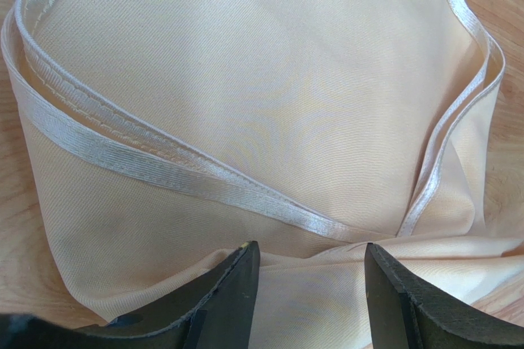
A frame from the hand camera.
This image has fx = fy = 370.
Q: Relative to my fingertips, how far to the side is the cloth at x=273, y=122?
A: left by 16 millimetres
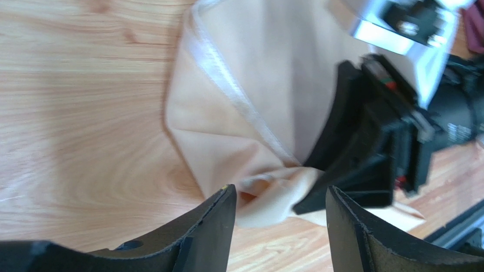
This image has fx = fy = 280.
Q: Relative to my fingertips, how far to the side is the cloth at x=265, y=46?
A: left by 14 millimetres
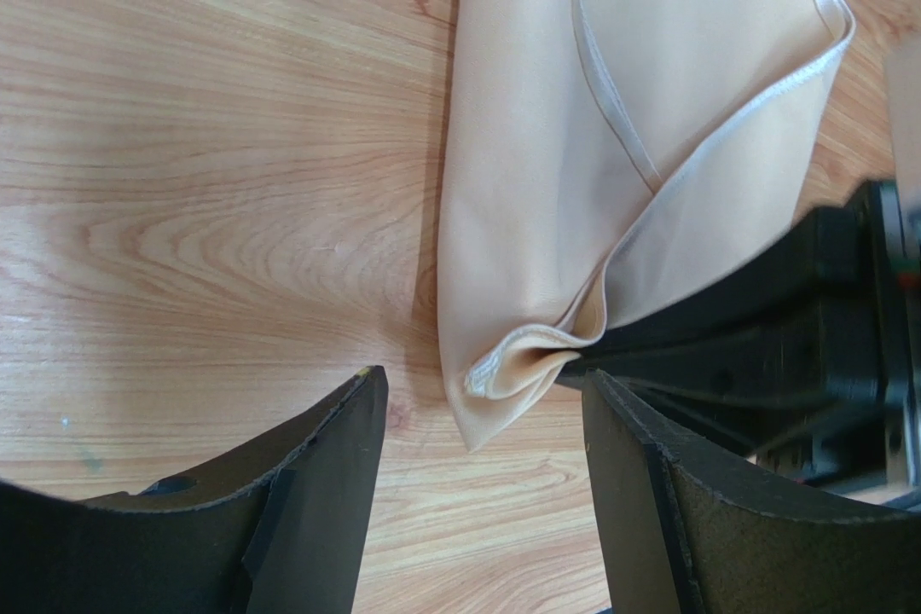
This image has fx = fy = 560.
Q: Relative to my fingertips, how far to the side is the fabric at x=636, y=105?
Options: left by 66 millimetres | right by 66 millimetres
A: right by 66 millimetres
